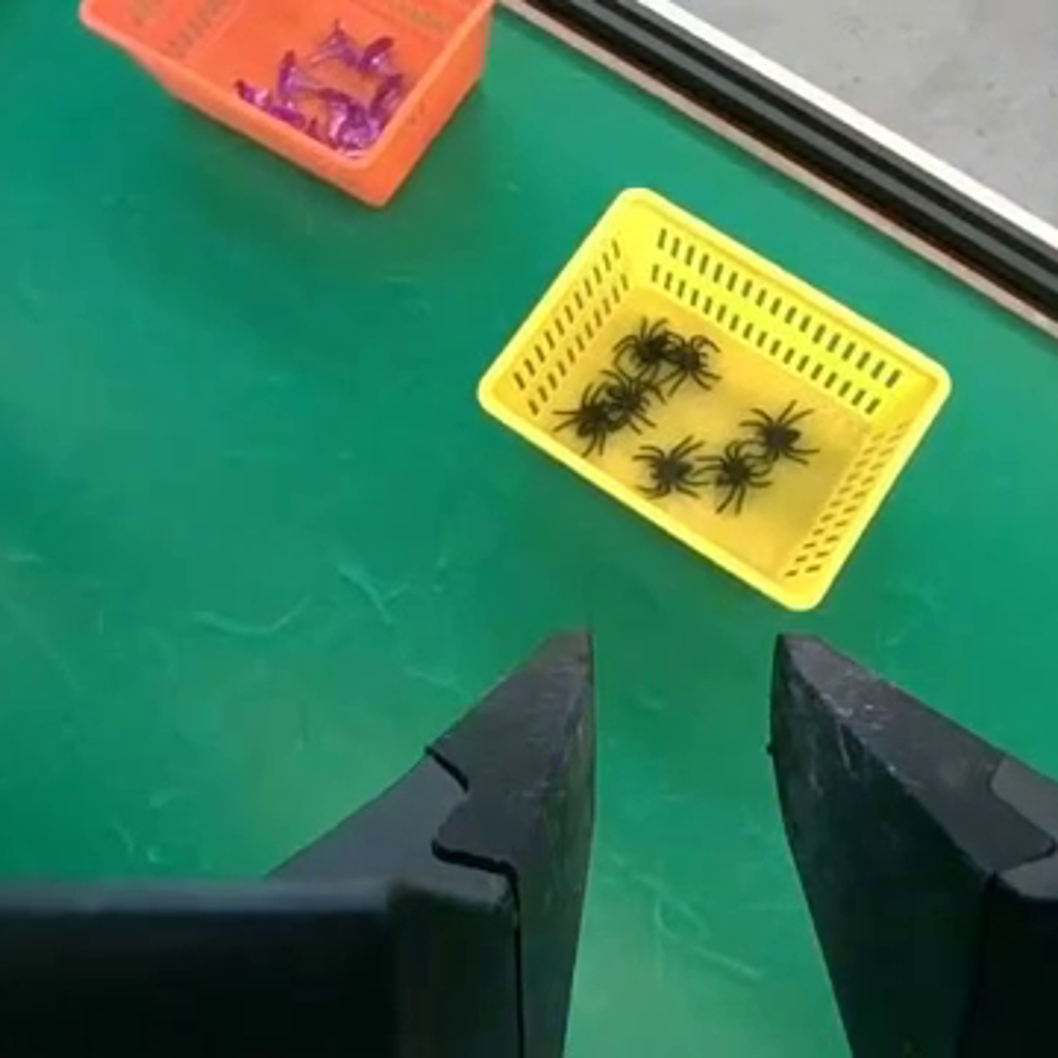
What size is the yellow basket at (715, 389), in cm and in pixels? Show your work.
Real size ~ 15.3 cm
Edges: (551, 289), (884, 499)
Apparent size = sqrt((884 - 551)**2 + (499 - 289)**2) = 394 px
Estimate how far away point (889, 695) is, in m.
0.088
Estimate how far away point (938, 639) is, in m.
0.406
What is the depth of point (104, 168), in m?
0.457
